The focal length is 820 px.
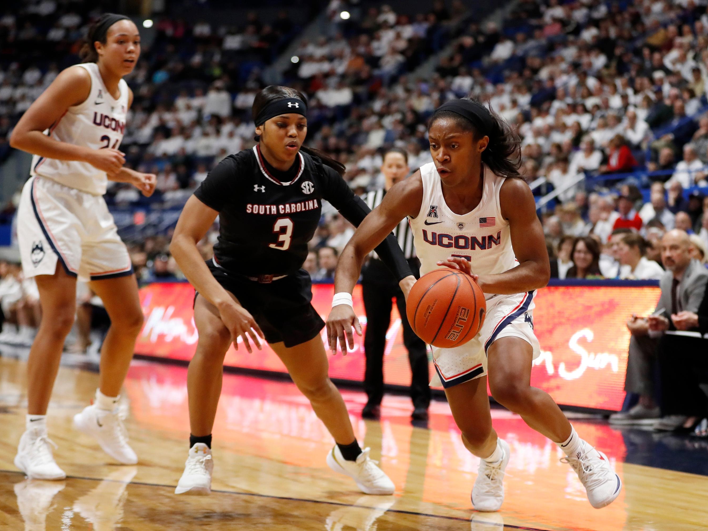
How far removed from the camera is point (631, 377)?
6.21 m

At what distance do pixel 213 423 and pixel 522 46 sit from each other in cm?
1539

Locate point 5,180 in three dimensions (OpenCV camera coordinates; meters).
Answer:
(-8.94, -2.19, 20.94)

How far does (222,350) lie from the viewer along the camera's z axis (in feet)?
12.0

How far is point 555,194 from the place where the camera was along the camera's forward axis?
11534mm

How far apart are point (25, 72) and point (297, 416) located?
2020 cm

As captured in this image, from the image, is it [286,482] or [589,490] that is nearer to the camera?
[589,490]

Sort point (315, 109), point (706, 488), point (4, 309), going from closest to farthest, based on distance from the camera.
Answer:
1. point (706, 488)
2. point (4, 309)
3. point (315, 109)

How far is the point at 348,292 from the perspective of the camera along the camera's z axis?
3293mm

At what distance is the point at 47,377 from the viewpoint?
4197 mm

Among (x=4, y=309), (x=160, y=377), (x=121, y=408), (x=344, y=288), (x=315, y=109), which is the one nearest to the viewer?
(x=344, y=288)

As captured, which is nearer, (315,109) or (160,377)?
(160,377)

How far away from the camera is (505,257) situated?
146 inches

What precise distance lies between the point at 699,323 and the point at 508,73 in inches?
478

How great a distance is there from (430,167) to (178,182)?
16225 mm

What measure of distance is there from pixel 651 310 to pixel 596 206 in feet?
14.7

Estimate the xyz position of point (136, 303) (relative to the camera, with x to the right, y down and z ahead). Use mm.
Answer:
(-1198, 212, 4514)

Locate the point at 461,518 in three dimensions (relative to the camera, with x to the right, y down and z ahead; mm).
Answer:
(452, 1065, 3461)

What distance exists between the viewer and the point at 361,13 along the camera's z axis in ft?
76.0

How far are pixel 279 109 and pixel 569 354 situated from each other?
12.7 ft

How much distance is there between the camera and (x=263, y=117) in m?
3.66

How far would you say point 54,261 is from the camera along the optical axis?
4.16 metres

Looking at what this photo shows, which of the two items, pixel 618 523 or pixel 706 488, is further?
pixel 706 488
